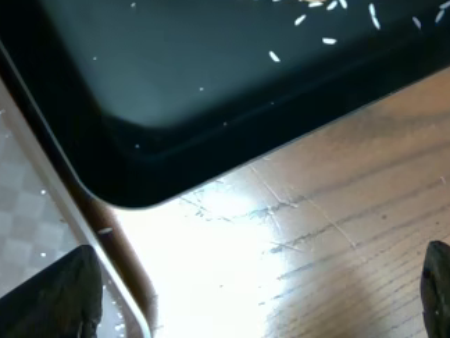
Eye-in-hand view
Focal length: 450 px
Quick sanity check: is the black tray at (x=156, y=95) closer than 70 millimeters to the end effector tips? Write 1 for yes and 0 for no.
0
